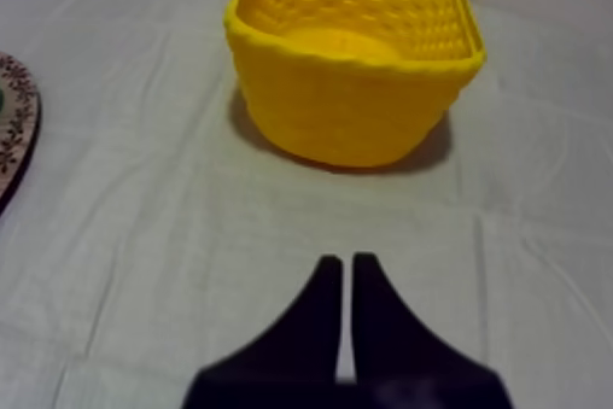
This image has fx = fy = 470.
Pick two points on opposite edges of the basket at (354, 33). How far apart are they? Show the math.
Physical span ≈ 15.9 cm
Edge pixels: (234, 60), (483, 60)
Span in pixels = 483 − 234 = 249 px
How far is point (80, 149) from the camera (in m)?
0.304
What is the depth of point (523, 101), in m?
0.441
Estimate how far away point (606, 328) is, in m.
0.286
